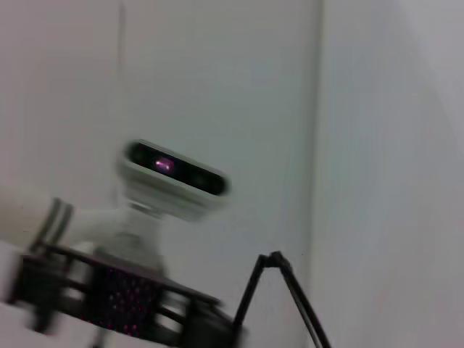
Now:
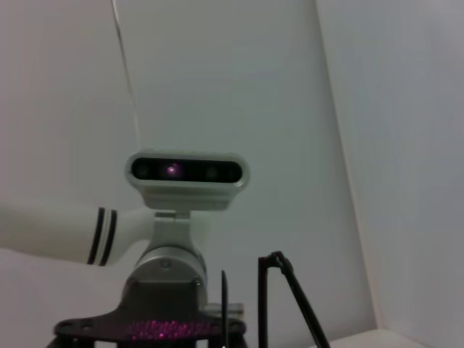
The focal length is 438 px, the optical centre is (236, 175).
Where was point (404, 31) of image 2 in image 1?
[388, 89]
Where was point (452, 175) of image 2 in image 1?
[400, 236]
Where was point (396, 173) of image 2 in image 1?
[346, 219]
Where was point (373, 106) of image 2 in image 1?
[340, 150]
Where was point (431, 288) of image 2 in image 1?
[353, 337]
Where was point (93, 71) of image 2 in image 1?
[73, 39]
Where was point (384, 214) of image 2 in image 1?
[325, 255]
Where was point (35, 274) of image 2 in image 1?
out of view
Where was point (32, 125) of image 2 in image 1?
out of view
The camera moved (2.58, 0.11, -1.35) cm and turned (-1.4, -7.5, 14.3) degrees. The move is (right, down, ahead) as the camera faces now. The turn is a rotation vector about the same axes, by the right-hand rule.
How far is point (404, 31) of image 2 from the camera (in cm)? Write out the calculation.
Same point in image 1: (388, 89)
Lens distortion: small
With the camera's turn undone = (388, 89) rotated by (1.4, 7.5, -14.3) degrees = (427, 29)
Shift in x = 427 - 404 = 23 px
Pixels from centre = 427 - 236 = 191 px
Depth = (focal length * move right - pixels from centre * move ahead) / shift = (438 * 2.58 - 191 * (-1.35)) / 23 = (1130.04 - (-257.85)) / 23 = 1387.89 / 23 = 60.3 cm
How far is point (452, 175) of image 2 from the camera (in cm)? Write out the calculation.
Same point in image 1: (400, 236)
Lens distortion: small
With the camera's turn undone = (400, 236) rotated by (1.4, 7.5, -14.3) degrees = (478, 176)
Shift in x = 478 - 452 = 26 px
Pixels from centre = 478 - 236 = 242 px
Depth = (focal length * move right - pixels from centre * move ahead) / shift = (438 * 2.58 - 242 * (-1.35)) / 26 = (1130.04 - (-326.7)) / 26 = 1456.74 / 26 = 56.0 cm
